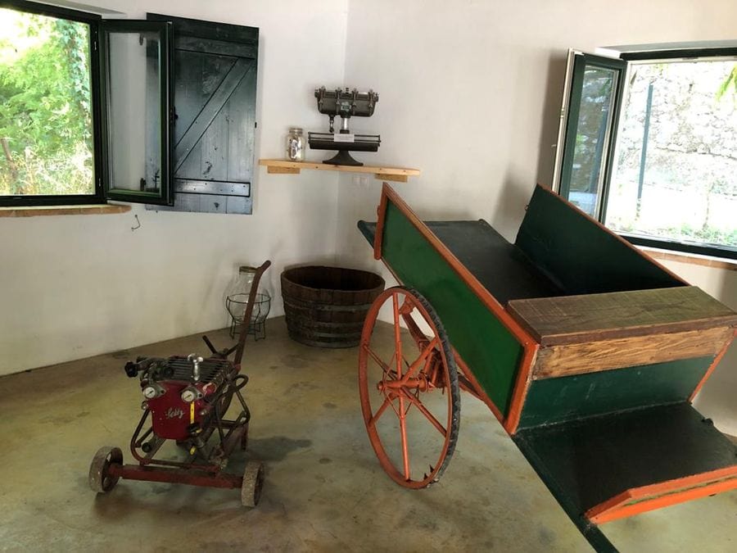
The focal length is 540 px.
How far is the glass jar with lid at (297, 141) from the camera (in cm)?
393.4
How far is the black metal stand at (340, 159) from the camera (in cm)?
385.9
